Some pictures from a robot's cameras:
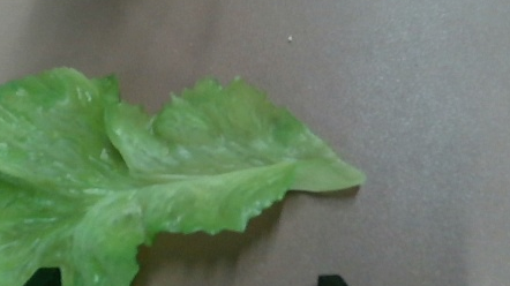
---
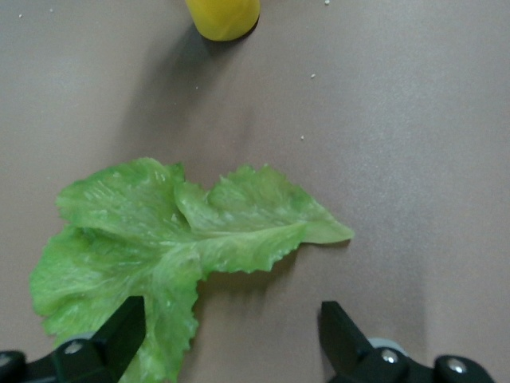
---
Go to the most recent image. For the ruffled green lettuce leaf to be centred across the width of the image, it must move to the right.
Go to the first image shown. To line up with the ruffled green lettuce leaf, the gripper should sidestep left.
